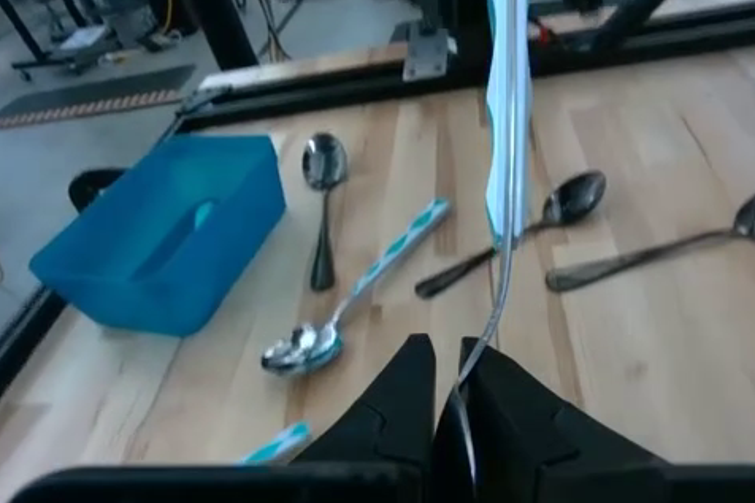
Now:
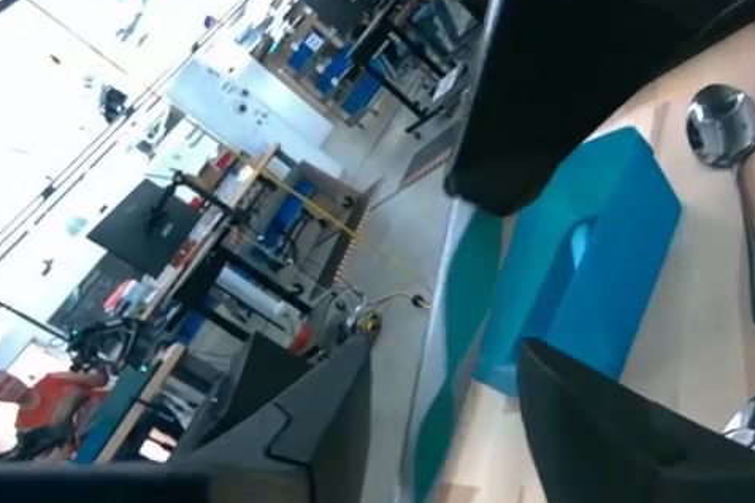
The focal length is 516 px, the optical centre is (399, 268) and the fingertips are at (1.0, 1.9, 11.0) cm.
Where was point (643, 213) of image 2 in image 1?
[257, 204]
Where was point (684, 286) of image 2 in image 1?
[273, 258]
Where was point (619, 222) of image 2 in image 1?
[238, 207]
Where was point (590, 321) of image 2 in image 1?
[199, 271]
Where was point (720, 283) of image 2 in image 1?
[297, 260]
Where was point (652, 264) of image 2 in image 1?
[256, 240]
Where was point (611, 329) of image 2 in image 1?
[215, 279]
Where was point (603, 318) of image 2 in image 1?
[210, 270]
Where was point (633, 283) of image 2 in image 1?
[239, 248]
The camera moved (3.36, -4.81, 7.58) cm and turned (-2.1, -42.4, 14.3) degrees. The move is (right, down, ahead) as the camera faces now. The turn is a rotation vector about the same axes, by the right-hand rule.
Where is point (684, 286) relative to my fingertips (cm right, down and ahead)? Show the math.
Same point in image 1: (273, 258)
Lens distortion: small
Corrected for the turn = (273, 258) rotated by (2.1, 42.4, -14.3) degrees = (676, 218)
Parallax in y = 218 - 286 = -68 px
Pixels from centre = 218 - 268 = -50 px
Depth = (focal length * move down - pixels from centre * move ahead) / parallax = (516 * (-4.81) - (-50) * 7.58) / (-68) = (-2481.96 - (-379)) / (-68) = -2102.96 / (-68) = 30.9 cm
Right of the camera = (x - centre x) * depth / focal length = (684 - 399) * 30.9 / 516 = 17.1 cm
Down from the camera = (y - centre y) * depth / focal length = (286 - 268) * 30.9 / 516 = 1.1 cm
Offset = (right, down, depth) - fingertips = (17.1, 1.1, 30.9) - (1.0, 1.9, 11.0) = (16.1, -0.8, 19.9) cm
Would the fingertips close on that exact spot? no
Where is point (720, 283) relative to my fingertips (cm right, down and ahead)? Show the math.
Same point in image 1: (297, 260)
Lens distortion: small
Corrected for the turn = (297, 260) rotated by (2.1, 42.4, -14.3) degrees = (706, 212)
Parallax in y = 212 - 283 = -71 px
Pixels from centre = 212 - 268 = -56 px
Depth = (focal length * move down - pixels from centre * move ahead) / parallax = (516 * (-4.81) - (-56) * 7.58) / (-71) = (-2481.96 - (-424.48)) / (-71) = -2057.48 / (-71) = 29.0 cm
Right of the camera ~ 18.3 cm
Down from the camera ~ 0.9 cm
Offset = (right, down, depth) - fingertips = (18.3, 0.9, 29.0) - (1.0, 1.9, 11.0) = (17.3, -1.0, 18.0) cm
Would the fingertips close on that exact spot? no
